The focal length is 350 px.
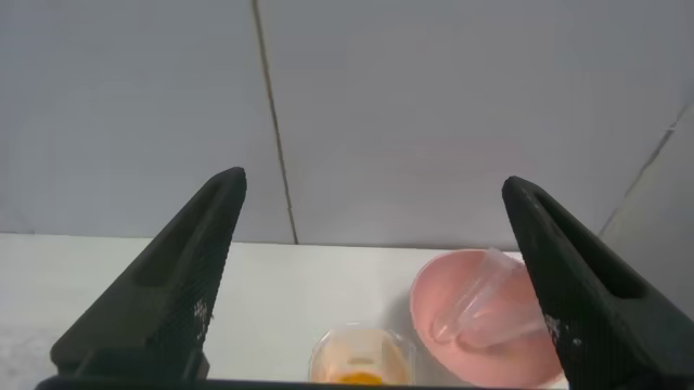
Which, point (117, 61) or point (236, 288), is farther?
point (236, 288)

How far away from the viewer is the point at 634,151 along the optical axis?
36.9cm

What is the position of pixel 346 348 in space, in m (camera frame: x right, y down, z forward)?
(0.002, 0.163, 0.382)

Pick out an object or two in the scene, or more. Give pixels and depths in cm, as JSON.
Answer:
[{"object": "pink bowl", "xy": [488, 364], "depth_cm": 36.1}]

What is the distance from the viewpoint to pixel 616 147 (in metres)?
0.369

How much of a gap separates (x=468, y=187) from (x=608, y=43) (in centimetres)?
18.5

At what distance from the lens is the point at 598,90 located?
0.329 meters

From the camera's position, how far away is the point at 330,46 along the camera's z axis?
318 millimetres

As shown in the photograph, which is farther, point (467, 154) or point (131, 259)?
point (131, 259)

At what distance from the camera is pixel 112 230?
51.0 cm

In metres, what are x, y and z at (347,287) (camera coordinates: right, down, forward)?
(0.004, 0.111, 0.442)

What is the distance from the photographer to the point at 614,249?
468 millimetres

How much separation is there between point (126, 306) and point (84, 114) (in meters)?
0.416

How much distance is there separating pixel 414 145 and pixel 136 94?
11.72 inches

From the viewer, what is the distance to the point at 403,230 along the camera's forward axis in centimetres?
46.7

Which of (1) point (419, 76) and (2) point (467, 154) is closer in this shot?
(1) point (419, 76)

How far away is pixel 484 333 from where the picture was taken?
1.196ft

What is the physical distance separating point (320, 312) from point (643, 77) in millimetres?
402
